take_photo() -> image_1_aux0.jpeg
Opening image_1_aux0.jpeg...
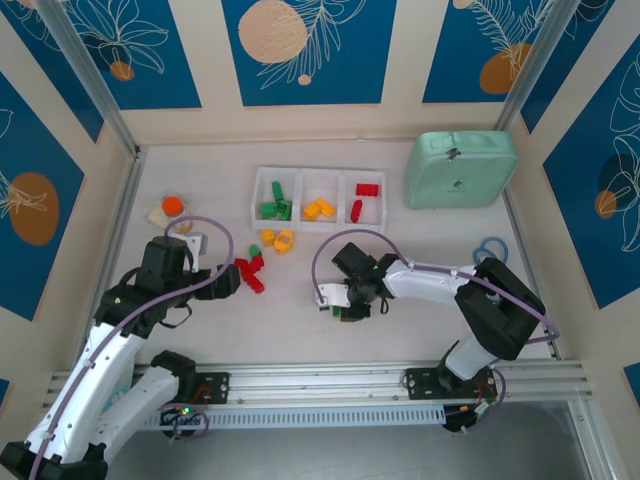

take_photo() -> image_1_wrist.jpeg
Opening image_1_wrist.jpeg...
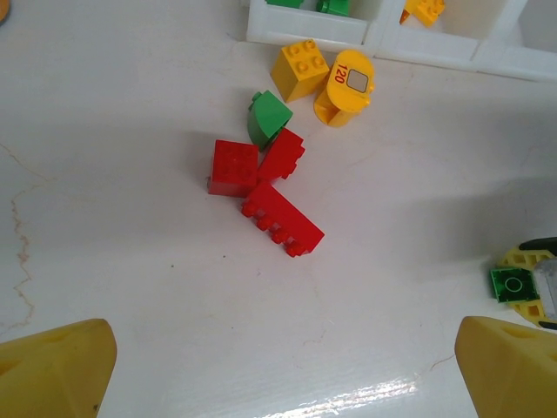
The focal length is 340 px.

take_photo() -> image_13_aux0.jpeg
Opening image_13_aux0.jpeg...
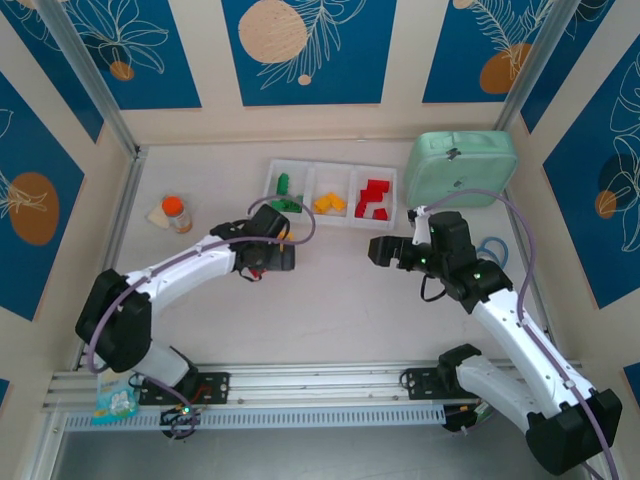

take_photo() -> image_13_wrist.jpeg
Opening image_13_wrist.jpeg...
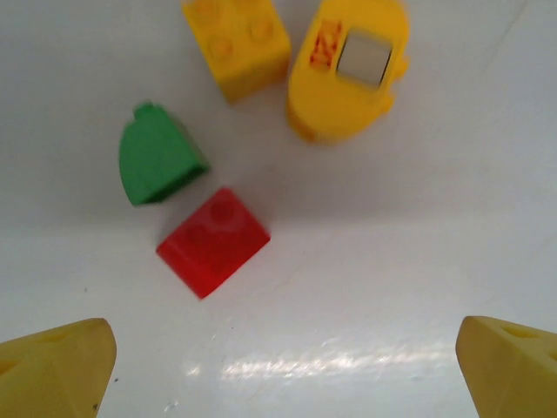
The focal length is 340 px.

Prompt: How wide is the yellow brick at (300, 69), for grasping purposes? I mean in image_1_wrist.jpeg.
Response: The yellow brick at (300, 69): about 4.8 centimeters.

